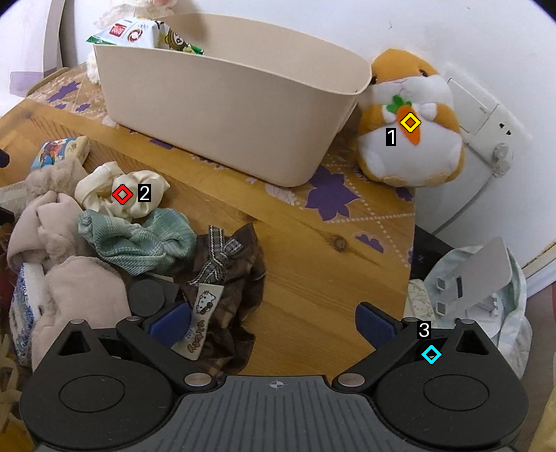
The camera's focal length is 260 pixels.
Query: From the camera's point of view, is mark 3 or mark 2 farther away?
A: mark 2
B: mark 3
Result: A
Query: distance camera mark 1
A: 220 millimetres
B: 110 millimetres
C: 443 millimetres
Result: A
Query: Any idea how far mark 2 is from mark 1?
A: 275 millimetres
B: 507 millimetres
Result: A
